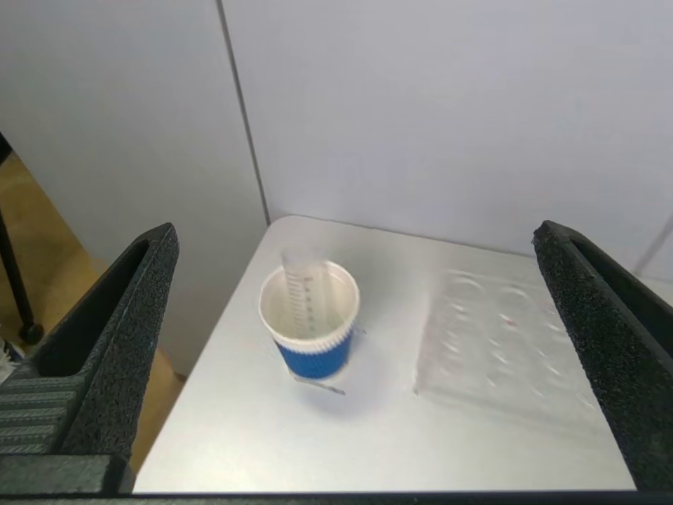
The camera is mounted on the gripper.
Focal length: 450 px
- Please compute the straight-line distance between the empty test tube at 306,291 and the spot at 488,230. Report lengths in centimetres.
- Around 21.3 cm
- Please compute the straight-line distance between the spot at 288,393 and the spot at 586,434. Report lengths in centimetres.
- Around 25.3 cm
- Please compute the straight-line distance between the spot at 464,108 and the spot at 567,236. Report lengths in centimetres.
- Around 30.0 cm
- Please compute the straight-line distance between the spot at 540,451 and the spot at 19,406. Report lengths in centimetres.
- Around 39.4 cm
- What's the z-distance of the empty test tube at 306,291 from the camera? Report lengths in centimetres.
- Around 38.9 cm
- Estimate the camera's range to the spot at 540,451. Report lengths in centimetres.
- Around 36.9 cm
